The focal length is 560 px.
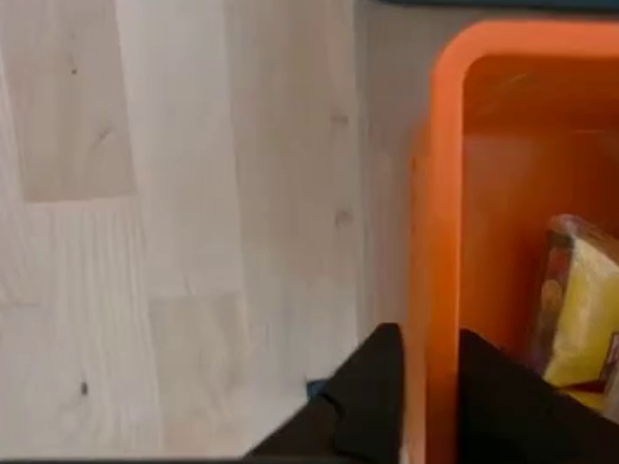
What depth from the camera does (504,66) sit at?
8.4cm

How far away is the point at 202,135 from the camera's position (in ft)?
0.887

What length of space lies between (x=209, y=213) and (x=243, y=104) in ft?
0.178

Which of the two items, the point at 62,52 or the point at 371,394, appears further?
the point at 62,52

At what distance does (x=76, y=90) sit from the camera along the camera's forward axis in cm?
26.0

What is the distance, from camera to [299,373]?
296 mm

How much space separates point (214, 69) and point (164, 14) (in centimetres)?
3.1

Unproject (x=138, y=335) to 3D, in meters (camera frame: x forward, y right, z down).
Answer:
(0.280, -0.083, 0.051)

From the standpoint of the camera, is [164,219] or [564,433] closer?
[564,433]

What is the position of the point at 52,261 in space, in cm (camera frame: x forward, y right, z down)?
(26.9, -11.8, 1.4)

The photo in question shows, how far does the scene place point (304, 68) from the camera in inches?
10.71

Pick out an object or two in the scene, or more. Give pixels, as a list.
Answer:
- orange basket [535, 92]

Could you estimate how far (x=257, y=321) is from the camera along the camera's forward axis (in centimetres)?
28.8

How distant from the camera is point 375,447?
0.196 ft

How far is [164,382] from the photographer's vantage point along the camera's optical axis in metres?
0.286

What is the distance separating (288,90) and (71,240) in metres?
0.123

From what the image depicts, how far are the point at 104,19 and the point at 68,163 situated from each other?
0.065m

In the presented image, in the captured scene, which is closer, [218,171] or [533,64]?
[533,64]
